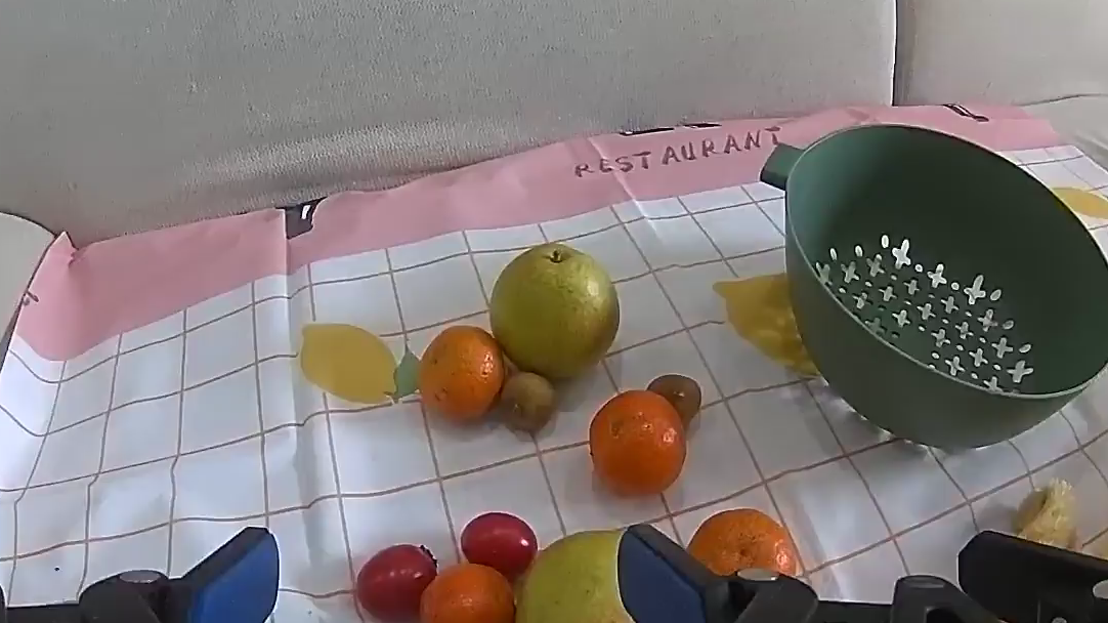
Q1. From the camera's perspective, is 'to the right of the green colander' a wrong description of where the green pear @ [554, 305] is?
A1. Yes

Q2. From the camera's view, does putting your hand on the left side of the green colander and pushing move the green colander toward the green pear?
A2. No

